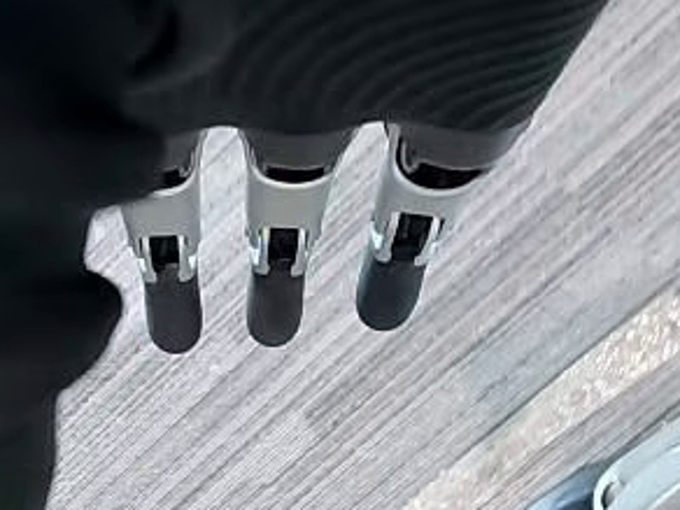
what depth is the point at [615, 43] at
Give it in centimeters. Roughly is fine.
64 cm
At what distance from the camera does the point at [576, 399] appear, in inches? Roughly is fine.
22 in
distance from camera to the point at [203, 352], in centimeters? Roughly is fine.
62 cm
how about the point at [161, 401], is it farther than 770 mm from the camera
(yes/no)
no
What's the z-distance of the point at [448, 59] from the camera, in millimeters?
78 mm
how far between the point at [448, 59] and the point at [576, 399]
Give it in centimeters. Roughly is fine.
53 cm
